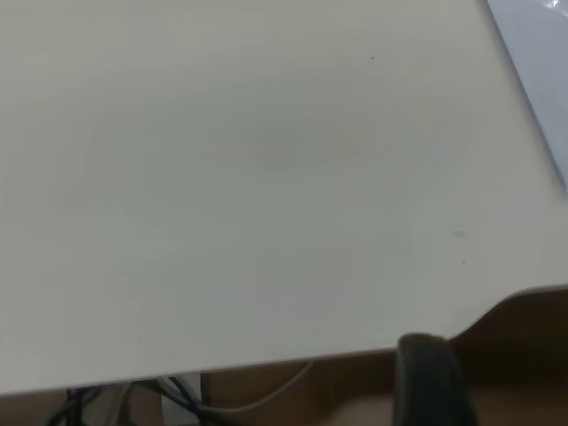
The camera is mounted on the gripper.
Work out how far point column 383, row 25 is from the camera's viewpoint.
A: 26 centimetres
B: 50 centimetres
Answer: B
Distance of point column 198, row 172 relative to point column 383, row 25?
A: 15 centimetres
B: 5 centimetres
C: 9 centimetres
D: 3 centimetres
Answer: A
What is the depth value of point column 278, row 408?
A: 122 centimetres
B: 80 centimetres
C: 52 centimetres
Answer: A
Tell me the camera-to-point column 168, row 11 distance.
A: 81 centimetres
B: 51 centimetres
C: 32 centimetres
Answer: B
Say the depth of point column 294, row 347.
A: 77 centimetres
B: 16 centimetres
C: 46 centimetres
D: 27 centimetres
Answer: C
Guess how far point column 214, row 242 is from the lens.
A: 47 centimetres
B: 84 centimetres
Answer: A
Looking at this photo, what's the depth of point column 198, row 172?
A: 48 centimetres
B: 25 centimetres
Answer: A
